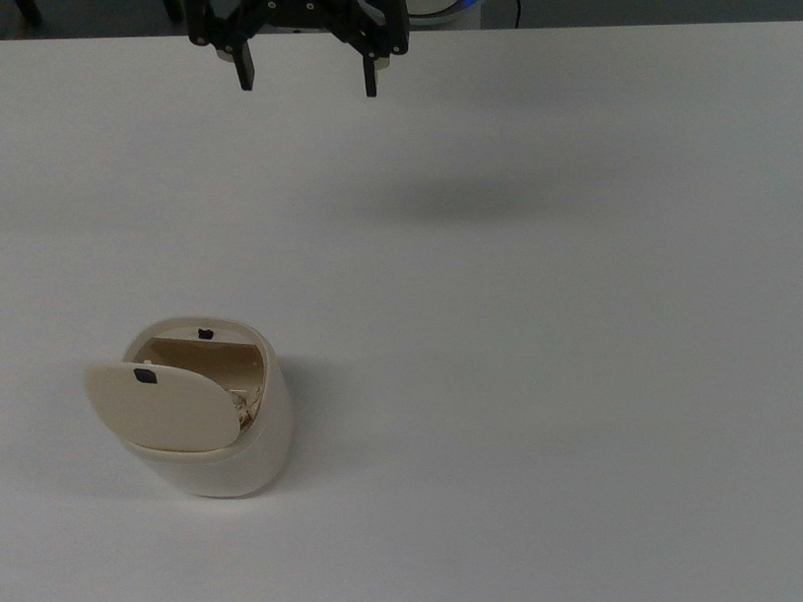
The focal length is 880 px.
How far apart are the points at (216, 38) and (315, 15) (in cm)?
8.5
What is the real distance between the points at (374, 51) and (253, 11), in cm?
8.5
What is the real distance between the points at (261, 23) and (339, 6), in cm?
5.5
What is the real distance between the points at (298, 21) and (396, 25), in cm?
6.7
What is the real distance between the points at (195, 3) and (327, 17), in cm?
8.8
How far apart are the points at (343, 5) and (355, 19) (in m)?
0.021
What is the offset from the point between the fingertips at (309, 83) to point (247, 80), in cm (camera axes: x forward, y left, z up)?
-1.5, 4.3, -0.3
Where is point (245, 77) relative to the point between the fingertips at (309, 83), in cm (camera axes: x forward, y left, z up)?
-1.7, 4.4, -0.1
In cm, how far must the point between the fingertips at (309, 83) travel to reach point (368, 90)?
4.8
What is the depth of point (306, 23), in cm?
60.1
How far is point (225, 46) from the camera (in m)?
0.617
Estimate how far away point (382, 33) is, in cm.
62.3
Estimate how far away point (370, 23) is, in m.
0.624
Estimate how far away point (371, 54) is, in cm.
62.4
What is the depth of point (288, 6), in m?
0.589
